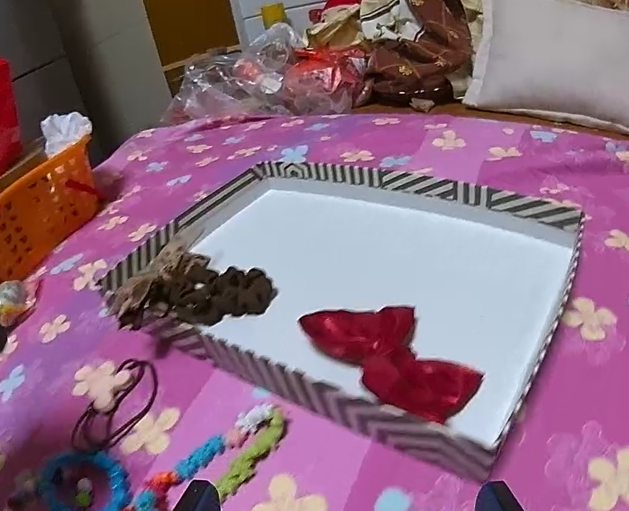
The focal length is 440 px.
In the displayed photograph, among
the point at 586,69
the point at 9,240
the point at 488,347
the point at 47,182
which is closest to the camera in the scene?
the point at 488,347

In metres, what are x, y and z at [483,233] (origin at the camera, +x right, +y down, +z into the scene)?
(0.138, -0.023, 0.345)

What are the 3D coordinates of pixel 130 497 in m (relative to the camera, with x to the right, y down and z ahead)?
(-0.106, 0.127, 0.200)

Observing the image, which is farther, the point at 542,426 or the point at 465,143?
the point at 465,143

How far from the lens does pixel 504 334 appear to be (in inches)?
9.80

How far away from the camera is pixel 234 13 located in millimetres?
1184

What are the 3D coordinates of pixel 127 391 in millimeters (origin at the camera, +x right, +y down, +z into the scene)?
(-131, 87, 274)

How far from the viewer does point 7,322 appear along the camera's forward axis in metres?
0.39

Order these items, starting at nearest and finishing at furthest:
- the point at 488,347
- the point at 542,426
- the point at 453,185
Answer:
the point at 542,426
the point at 488,347
the point at 453,185

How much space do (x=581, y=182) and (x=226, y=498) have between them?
1.486ft

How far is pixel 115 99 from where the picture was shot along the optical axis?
1.58 m

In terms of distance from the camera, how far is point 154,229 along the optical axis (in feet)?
1.63

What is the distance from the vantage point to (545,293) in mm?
274

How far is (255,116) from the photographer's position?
2.771 ft

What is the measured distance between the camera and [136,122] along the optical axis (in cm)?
161.6

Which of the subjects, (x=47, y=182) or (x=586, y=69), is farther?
(x=586, y=69)

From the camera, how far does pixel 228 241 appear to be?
41.0 centimetres

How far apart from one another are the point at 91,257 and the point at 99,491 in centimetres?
33.5

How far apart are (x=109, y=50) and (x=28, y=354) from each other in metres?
1.53

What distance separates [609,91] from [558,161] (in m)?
0.44

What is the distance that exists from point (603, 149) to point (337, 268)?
420 mm

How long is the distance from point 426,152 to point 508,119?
355 mm

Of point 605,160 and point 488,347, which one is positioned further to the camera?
point 605,160
